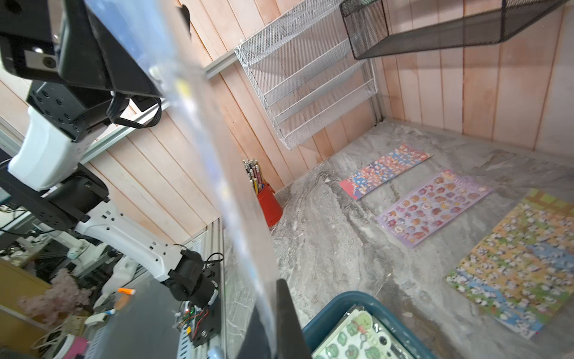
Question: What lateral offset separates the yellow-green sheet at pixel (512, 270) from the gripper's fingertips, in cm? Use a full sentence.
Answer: The TCP must translate sideways to align with the yellow-green sheet at pixel (512, 270), by 34.1 cm to the right.

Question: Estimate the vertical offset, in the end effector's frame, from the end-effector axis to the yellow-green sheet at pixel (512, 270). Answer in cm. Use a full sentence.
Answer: The up/down offset of the yellow-green sheet at pixel (512, 270) from the tool axis, in the end effector's frame, is 15.4 cm down.

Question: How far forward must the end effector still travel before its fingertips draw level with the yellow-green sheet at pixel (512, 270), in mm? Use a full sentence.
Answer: In the pointing direction, the distance still to close between the jaws and the yellow-green sheet at pixel (512, 270) is 143 mm.

